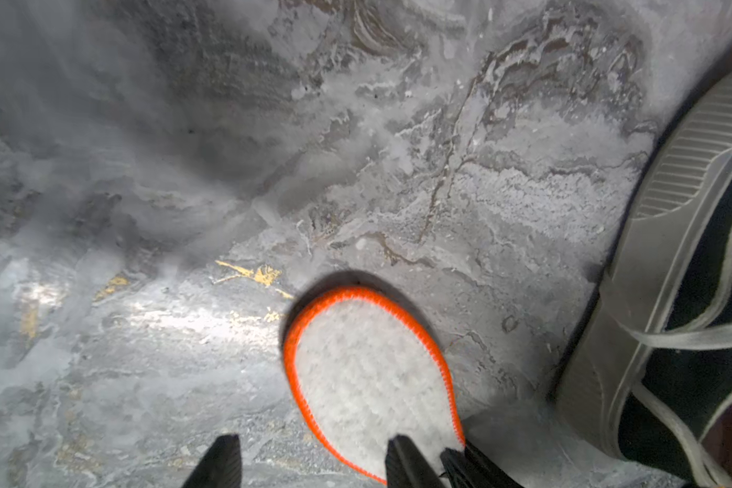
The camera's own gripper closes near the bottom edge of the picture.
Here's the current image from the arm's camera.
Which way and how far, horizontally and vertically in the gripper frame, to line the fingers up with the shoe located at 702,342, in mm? right 197 millimeters, down 28 millimeters
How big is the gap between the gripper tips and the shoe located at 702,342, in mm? around 214 millimeters
